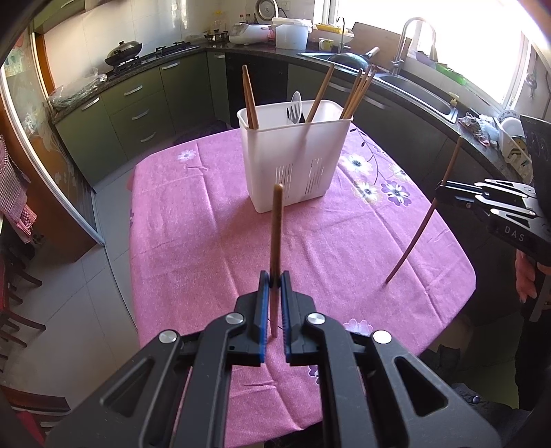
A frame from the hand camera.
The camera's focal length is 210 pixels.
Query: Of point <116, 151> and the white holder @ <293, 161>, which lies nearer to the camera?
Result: the white holder @ <293, 161>
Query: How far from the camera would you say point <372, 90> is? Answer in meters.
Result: 0.629 m
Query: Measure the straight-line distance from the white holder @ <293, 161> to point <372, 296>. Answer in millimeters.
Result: 218 mm
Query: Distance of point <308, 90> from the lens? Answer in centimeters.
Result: 86.8 cm
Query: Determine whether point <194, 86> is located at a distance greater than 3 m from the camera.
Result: no
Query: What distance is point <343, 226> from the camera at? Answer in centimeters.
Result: 33.4 cm
